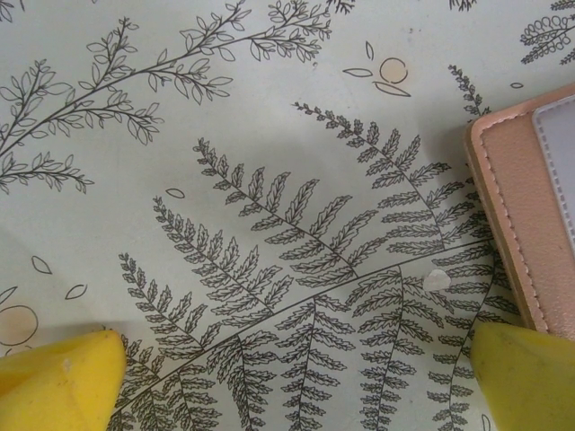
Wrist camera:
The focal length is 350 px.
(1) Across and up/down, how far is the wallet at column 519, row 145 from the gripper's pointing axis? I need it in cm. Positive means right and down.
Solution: 5.4, -5.0
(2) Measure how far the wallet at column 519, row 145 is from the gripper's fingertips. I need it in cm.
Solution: 7.5
